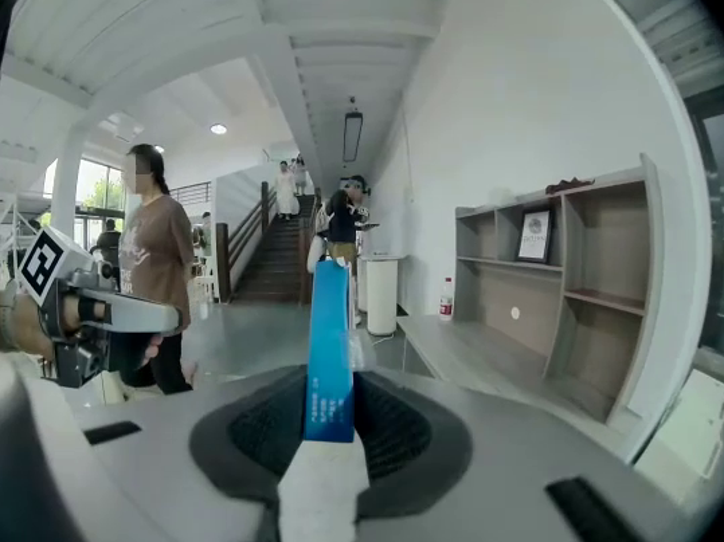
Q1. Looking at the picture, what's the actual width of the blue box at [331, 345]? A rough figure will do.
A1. 0.02 m

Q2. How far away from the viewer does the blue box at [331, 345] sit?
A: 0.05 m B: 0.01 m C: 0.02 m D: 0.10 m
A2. D

